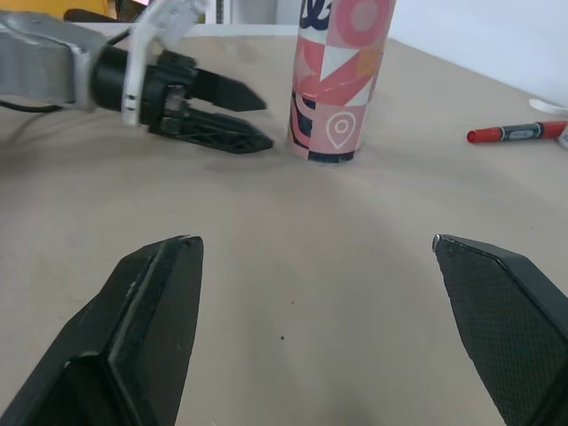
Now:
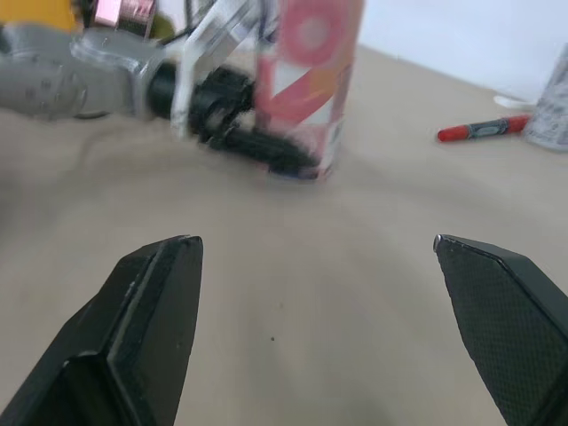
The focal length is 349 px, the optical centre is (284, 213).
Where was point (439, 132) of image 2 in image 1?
[469, 133]
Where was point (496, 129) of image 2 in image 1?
[530, 133]
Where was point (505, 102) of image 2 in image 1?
[541, 106]
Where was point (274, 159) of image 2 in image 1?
moved
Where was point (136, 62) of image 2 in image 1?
moved
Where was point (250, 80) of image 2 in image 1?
moved
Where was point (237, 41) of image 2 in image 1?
moved
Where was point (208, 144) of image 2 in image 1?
moved
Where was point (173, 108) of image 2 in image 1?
moved
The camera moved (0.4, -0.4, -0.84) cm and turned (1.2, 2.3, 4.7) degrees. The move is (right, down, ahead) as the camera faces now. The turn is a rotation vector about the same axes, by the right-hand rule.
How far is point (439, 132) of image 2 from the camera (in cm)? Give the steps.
Match in image 1: (469, 133)
Lens distortion: small
Corrected for the turn = (469, 133) rotated by (-1.2, -2.3, -4.7) degrees = (444, 128)
Disparity in x = 444 − 439 = 5 px, too small to triangulate
Estimated depth ≈ 39.2 cm
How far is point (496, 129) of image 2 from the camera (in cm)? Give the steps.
Match in image 1: (530, 133)
Lens distortion: small
Corrected for the turn = (530, 133) rotated by (-1.2, -2.3, -4.7) degrees = (502, 124)
Disparity in x = 502 − 496 = 6 px, too small to triangulate
Estimated depth ≈ 40.7 cm
